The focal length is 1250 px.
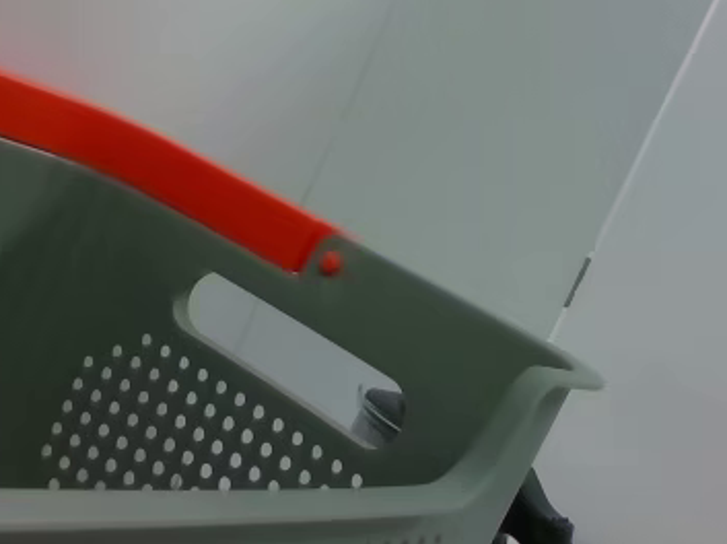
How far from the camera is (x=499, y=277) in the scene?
896 millimetres

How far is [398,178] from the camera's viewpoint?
2.413ft

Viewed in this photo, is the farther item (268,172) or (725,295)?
(725,295)

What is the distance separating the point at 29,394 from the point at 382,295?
6.20 inches

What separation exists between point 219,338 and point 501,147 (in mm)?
249

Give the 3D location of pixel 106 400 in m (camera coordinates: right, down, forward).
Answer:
(-0.103, 0.051, 0.499)

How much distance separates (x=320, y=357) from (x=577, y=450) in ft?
1.030

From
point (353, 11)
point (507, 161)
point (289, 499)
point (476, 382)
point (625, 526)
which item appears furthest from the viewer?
point (625, 526)

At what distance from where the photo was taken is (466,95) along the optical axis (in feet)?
2.467

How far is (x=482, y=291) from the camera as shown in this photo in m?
0.886

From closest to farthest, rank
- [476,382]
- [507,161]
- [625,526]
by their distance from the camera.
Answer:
[476,382]
[507,161]
[625,526]

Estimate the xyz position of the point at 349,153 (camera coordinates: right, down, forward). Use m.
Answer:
(-0.008, -0.065, 0.686)

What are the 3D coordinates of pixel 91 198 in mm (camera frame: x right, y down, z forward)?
(-110, -30, 503)

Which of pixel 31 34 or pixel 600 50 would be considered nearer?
pixel 31 34

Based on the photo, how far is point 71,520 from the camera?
206 millimetres

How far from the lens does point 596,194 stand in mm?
965

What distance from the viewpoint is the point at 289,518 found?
0.255 metres

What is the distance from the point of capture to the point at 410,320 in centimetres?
44.0

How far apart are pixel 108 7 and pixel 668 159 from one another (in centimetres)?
56.6

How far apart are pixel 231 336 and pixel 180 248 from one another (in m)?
0.189

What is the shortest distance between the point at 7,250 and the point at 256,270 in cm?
10.1

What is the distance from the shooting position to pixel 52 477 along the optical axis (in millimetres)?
503

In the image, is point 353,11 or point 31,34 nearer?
point 31,34
